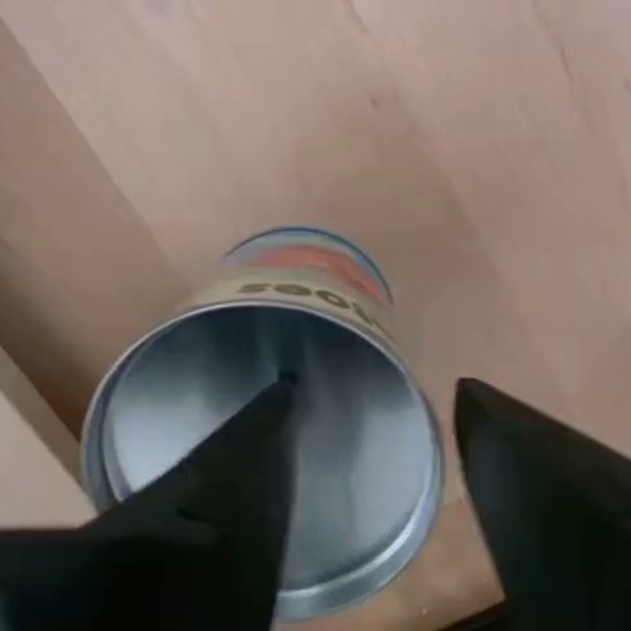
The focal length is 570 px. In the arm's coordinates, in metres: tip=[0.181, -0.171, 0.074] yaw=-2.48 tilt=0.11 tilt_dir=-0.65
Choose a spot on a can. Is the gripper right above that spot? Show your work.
Can: pixel (368, 528)
Going straight down, the gripper lands at: (378, 408)
Error right in the image ≈ 0.000 m
Error up in the image ≈ -0.025 m
Image right, in the arm's axes = (cos(yaw), sin(yaw)) = (cos(-2.48), sin(-2.48)) = (-0.789, -0.614)
Image up, in the arm's axes = (-sin(yaw), cos(yaw)) = (0.614, -0.789)
Move = error right × image right + error up × image up = 0.000 × (-0.789, -0.614) + (-0.025) × (0.614, -0.789) = (-0.015, 0.020) m
Goal = tip + move = (0.181, -0.171) + (-0.015, 0.020) = (0.166, -0.151) m
Length of the move = √((-0.015)² + 0.020²) = 0.025 m
Lined up (within 0.02 m)? 0.025 ≥ 0.02, so no
